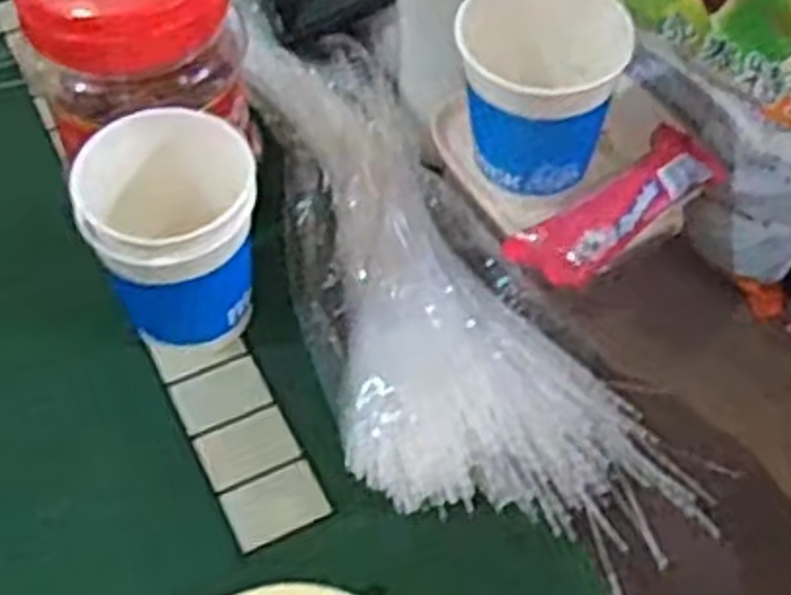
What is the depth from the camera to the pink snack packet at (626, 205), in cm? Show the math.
Edge pixels: (530, 270), (700, 144)
Actual size across the view ≈ 9.2 cm
Size in pixels = √((700 - 530)² + (270 - 144)²) = 212 px
Focal length ≈ 1100 px
Depth = focal length × actual size / size in pixels = 1100 × 9.2 / 212 = 47.7 cm
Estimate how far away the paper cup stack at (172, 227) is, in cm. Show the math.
Edge pixels: (169, 106), (169, 347)
Actual size across the view ≈ 10.3 cm
Size in pixels = 347 - 106 = 241 px
Depth = focal length × actual size / size in pixels = 1100 × 10.3 / 241 = 47.0 cm
